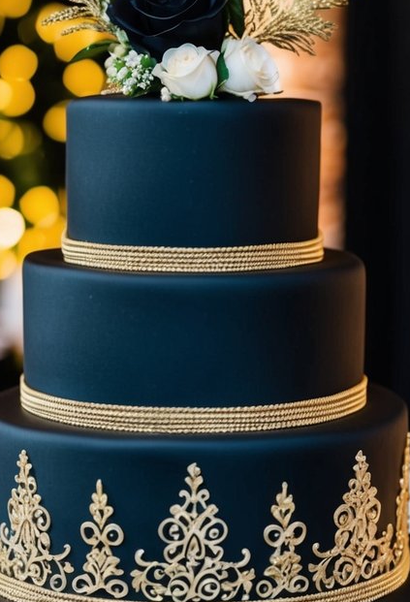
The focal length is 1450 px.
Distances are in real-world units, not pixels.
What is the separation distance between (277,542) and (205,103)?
0.55 m

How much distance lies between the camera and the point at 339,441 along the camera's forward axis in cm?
178

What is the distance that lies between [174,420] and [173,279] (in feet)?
0.57

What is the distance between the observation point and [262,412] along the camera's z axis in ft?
5.88

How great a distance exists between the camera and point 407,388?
453cm

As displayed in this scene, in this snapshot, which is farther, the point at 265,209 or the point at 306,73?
the point at 306,73

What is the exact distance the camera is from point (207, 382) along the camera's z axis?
70.0 inches

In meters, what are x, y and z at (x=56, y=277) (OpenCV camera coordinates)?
(-0.19, -0.03, 1.84)

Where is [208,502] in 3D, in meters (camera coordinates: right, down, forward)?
(0.00, 0.24, 1.73)

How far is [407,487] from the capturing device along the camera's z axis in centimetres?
199

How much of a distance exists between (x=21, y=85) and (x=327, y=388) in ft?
17.1

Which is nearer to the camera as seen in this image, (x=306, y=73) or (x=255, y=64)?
(x=255, y=64)

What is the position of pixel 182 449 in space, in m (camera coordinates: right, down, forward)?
(-0.03, 0.18, 1.72)

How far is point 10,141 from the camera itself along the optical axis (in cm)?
680

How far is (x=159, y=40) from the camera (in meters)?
1.80

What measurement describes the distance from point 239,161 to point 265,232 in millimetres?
97

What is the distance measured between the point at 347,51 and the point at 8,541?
121 inches

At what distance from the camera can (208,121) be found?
70.5 inches

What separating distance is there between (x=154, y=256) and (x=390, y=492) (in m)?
0.44

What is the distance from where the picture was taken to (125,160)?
71.9 inches
